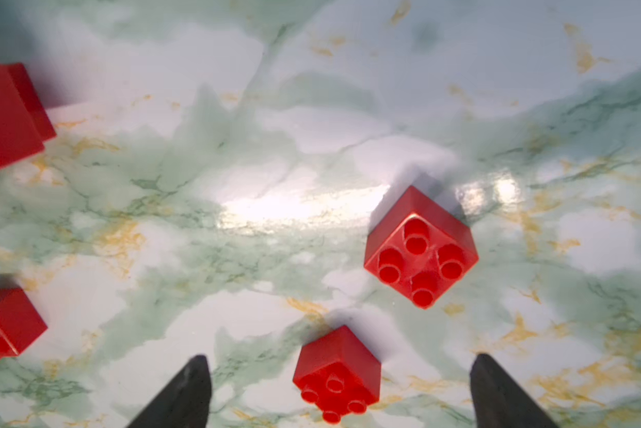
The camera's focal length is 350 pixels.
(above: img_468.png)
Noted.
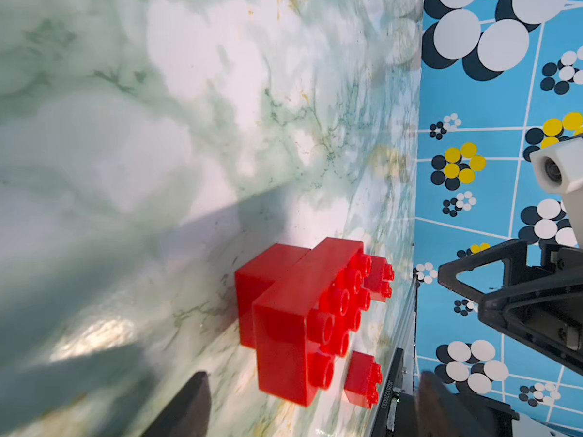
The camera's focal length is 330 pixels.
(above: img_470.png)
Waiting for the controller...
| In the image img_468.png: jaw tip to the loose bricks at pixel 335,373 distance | 7.4cm |
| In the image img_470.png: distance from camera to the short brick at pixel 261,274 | 12.7cm |
